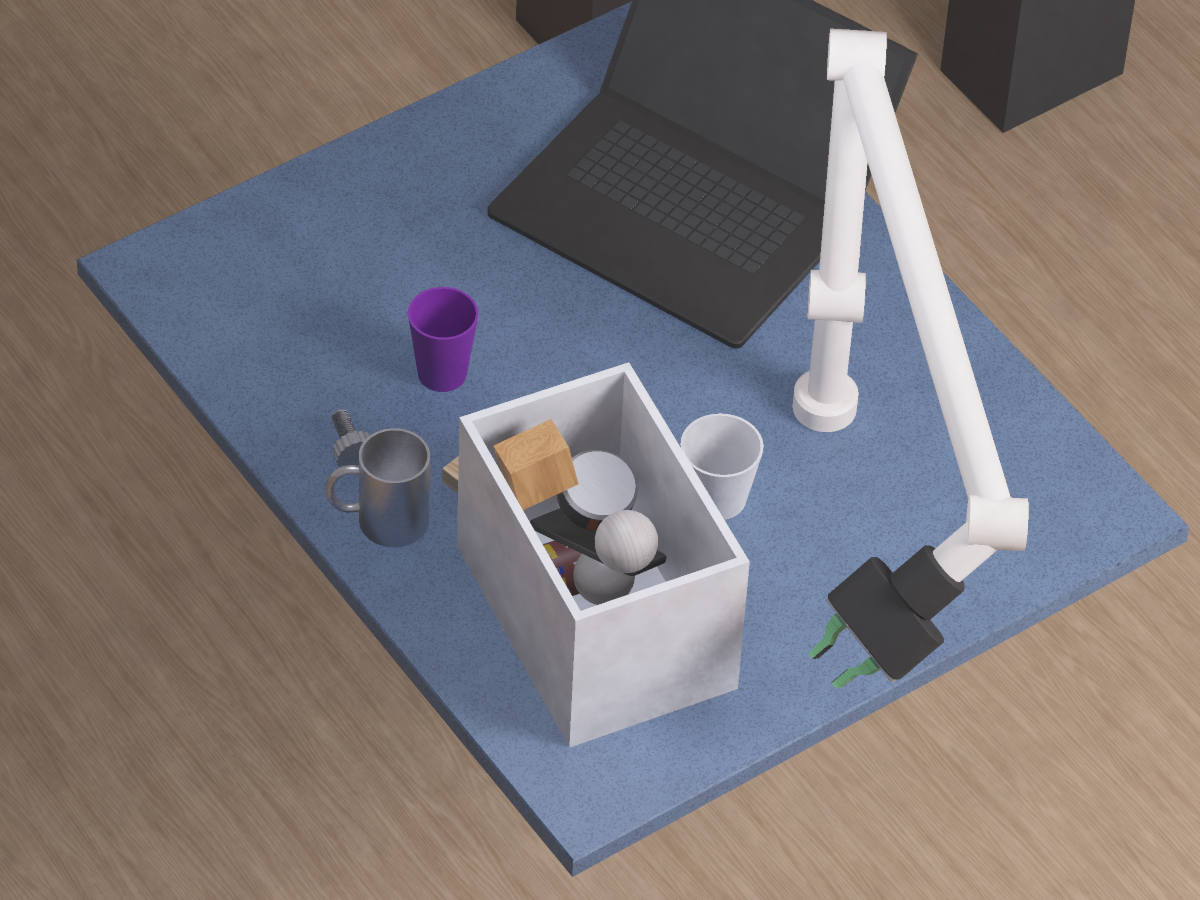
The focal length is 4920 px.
the cup at [724, 458] distance from viewpoint: 5.5 m
nearer to lens (the ball at [600, 581] / pixel [1032, 669]): the ball at [600, 581]
the bolt at [347, 439] depth from viewpoint: 5.5 m
farther target (pixel [850, 404], pixel [341, 90]): pixel [341, 90]
measured depth of pixel [204, 787]: 6.1 m
the ball at [600, 581] / the bolt at [347, 439] distance: 0.4 m
